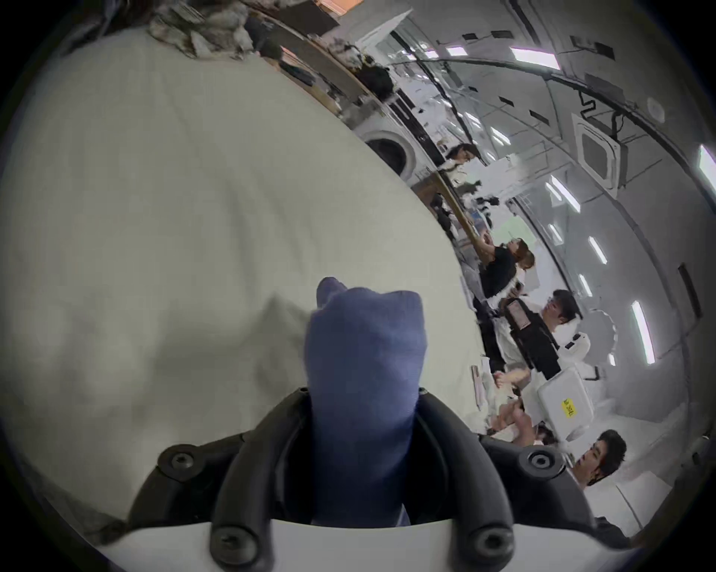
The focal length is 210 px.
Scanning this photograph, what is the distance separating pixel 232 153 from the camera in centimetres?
22.6

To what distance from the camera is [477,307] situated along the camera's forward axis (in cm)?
131.9

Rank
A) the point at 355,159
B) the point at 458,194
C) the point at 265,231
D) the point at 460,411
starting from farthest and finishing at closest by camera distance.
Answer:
the point at 458,194, the point at 355,159, the point at 460,411, the point at 265,231

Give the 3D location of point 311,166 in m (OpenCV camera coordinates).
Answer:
(-0.092, -0.239, 0.371)

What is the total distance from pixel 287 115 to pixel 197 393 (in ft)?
1.859

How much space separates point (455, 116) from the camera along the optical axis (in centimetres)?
545.4

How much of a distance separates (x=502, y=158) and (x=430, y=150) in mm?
6487

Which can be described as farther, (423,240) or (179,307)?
(423,240)

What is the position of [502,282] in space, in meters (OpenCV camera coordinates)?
(1.231, -0.041, 1.551)

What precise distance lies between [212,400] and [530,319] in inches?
14.68

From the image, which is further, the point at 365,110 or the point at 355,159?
the point at 365,110

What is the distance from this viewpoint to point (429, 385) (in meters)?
0.403

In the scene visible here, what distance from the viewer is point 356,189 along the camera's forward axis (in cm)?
48.6

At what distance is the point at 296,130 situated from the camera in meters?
0.383

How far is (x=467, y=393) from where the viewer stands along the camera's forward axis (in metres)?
0.581

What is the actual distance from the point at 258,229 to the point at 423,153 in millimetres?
1369

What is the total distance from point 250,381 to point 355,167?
0.589 m

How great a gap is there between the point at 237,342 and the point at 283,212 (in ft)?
0.594

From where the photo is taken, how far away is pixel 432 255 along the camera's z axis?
78.7 cm

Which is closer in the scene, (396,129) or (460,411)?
(460,411)

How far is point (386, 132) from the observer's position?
42.27 inches

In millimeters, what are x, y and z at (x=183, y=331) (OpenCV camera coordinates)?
(-144, 37, 134)

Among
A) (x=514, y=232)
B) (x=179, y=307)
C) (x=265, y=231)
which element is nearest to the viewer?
(x=179, y=307)
